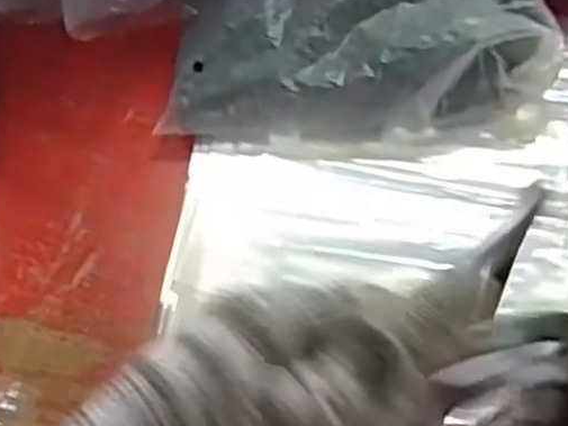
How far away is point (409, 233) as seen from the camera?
56.6cm

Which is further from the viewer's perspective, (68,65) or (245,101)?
(68,65)

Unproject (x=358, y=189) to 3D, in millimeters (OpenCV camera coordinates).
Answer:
(52, -16, 595)

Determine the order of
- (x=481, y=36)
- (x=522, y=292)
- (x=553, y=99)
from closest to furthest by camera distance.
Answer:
(x=522, y=292) → (x=481, y=36) → (x=553, y=99)

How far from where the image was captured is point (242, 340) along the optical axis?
0.608 feet

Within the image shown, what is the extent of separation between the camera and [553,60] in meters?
0.610

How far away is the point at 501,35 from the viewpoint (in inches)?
23.44

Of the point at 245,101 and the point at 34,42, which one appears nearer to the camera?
the point at 245,101

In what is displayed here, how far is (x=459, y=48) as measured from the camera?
0.587 metres

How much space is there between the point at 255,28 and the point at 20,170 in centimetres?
19.2

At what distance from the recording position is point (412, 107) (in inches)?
23.73

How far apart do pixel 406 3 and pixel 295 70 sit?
4.08 inches

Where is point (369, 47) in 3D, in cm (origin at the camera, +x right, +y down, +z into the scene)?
(6.0, -11.5, 60.1)

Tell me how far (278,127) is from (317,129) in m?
0.029

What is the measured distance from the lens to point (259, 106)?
602mm

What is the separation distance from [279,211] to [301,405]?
396 millimetres

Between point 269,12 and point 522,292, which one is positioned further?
point 269,12

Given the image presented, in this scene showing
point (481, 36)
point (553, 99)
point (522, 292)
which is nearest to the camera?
point (522, 292)

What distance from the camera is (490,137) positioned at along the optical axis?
63.4 centimetres

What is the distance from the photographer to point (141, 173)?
23.63 inches

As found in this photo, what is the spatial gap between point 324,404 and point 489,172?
18.26 inches

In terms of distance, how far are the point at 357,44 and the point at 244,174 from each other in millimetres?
122

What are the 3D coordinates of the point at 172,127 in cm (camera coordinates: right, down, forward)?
(-7.9, -6.0, 61.4)
